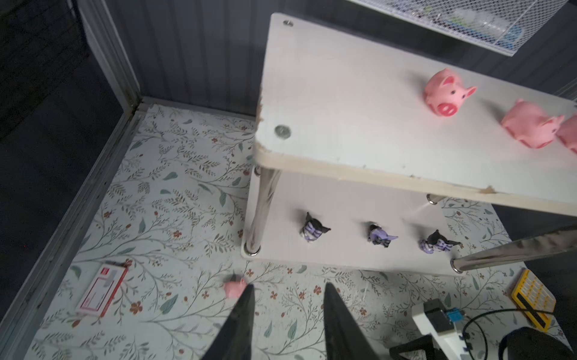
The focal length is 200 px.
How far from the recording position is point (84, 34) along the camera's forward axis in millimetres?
423

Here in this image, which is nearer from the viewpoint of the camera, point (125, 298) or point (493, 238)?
point (125, 298)

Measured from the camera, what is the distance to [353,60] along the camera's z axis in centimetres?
22.2

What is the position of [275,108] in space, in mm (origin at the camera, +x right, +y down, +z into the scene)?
(-10, -50, 152)

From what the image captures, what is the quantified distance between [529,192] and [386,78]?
15.8 centimetres

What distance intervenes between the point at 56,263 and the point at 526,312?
3.344 ft

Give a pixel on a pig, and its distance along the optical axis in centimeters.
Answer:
[235, 288], 38.4 centimeters

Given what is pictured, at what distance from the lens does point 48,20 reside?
0.349 m

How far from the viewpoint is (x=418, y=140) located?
0.174 meters

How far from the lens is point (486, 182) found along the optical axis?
0.167 metres

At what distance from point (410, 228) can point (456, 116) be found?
0.334 meters

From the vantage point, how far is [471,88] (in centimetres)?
18.8

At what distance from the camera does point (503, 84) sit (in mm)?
293

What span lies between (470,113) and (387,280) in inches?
14.97

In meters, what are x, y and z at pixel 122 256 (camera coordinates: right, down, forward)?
(-0.308, 0.132, 0.374)

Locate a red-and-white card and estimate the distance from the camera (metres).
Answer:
[101,288], 0.339 metres

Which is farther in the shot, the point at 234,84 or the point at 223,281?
the point at 234,84

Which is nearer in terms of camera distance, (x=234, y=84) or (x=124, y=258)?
(x=124, y=258)

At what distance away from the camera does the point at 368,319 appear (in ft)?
1.378
